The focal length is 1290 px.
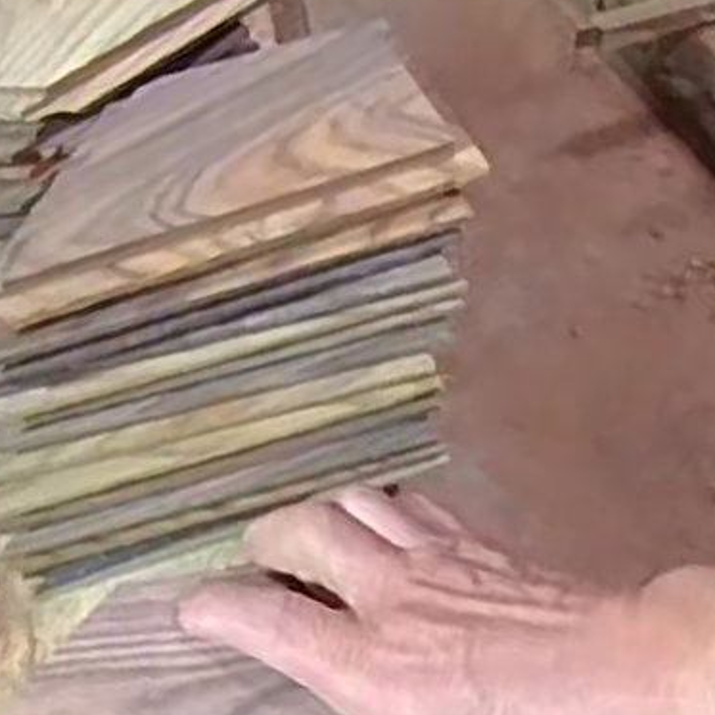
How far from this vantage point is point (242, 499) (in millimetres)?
569

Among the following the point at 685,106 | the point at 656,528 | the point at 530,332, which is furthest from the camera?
the point at 685,106

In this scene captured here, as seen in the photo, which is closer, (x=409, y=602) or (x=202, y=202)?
(x=409, y=602)

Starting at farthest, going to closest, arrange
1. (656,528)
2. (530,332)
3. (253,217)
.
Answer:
(530,332) > (656,528) > (253,217)

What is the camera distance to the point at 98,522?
55.0 cm

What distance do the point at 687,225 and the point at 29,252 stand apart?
139.6 cm

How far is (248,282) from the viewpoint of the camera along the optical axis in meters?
0.476

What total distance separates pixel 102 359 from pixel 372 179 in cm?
12.2

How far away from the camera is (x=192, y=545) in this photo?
57.4cm

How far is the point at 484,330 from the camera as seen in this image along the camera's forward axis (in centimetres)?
159.5

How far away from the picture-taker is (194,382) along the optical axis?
0.521m

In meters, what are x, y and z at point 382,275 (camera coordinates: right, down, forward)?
(0.010, -0.032, 0.508)

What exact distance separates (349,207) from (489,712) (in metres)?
0.190

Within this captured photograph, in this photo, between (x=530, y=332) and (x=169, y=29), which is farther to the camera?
(x=530, y=332)

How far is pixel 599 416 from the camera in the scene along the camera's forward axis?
5.053 feet

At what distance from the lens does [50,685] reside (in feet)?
1.347

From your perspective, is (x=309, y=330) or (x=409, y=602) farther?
(x=309, y=330)

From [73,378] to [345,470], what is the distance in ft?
0.475

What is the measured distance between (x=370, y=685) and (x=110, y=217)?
0.613 ft

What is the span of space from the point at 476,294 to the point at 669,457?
0.989ft

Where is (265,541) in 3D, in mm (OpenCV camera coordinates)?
(-31, 61, 431)

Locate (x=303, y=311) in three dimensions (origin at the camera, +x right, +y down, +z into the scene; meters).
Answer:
(-0.021, -0.018, 0.507)

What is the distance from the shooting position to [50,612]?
0.563 m
